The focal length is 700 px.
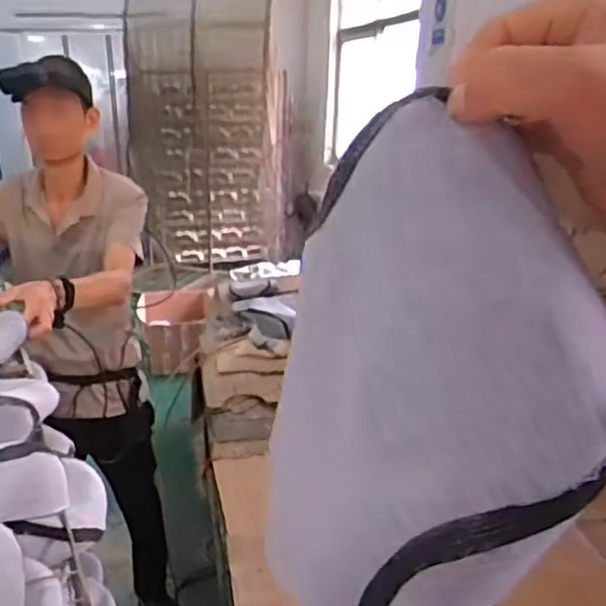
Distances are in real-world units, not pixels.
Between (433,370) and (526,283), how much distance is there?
4.5cm

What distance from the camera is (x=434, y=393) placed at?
264mm

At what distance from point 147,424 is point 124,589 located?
29.76 inches

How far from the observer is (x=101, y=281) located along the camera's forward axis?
4.512 ft

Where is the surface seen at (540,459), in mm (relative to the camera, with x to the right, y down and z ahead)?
(81, 54, 242)

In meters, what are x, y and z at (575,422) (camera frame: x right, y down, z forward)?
(0.092, 0.042, 0.244)

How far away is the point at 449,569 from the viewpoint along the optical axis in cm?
25.1

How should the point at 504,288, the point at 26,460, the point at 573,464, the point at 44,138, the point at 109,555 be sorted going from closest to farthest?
the point at 573,464 < the point at 504,288 < the point at 26,460 < the point at 44,138 < the point at 109,555

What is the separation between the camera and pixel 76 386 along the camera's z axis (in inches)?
66.86

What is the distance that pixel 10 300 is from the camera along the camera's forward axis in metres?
1.163

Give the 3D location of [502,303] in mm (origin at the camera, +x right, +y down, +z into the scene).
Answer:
(71, 1, 262)

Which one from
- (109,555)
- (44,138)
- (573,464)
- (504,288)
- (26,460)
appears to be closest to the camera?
(573,464)

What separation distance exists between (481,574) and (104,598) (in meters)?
0.578

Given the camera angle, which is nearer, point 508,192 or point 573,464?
point 573,464

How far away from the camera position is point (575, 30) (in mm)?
283

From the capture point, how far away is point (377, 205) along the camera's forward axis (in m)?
0.298

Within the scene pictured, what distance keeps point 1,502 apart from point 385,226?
0.428 m

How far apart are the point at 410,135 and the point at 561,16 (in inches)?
2.64

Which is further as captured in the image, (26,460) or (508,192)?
(26,460)

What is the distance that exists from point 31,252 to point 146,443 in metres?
0.572

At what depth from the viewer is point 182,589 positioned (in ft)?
7.596

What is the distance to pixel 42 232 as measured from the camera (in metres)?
1.711
